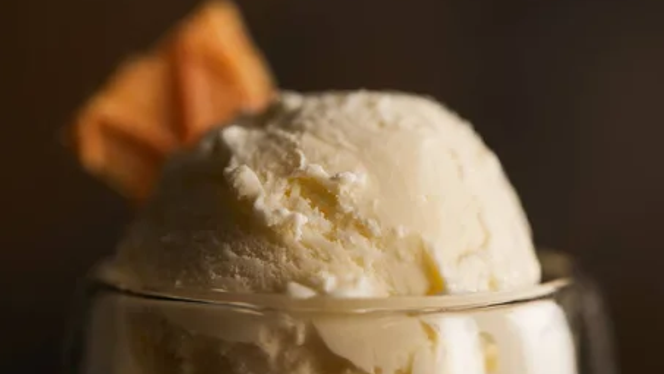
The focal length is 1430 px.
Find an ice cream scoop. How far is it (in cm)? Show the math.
Pixel: (334, 206)
Endpoints: (141, 214), (516, 200)
Span in pixels = √((516 - 141)² + (214 - 200)²) = 375 px
Physical span ≈ 5.1 cm
Depth = focal length · physical span / span in pixels = 1430 · 5.1 / 375 = 19.4 cm
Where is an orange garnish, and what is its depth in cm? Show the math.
Pixel: (172, 99)
Endpoints: (87, 169), (248, 35)
Span in pixels = √((248 - 87)² + (169 - 35)²) = 209 px
Physical span ≈ 3.4 cm
Depth = focal length · physical span / span in pixels = 1430 · 3.4 / 209 = 23.3 cm
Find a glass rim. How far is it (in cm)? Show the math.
Pixel: (352, 304)
Endpoints: (97, 286), (572, 282)
Span in pixels = √((572 - 97)² + (286 - 282)²) = 475 px
Physical span ≈ 6.0 cm
Depth = focal length · physical span / span in pixels = 1430 · 6.0 / 475 = 18.1 cm
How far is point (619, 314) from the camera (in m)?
0.299
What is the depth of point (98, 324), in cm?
19.2
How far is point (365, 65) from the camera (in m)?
0.301
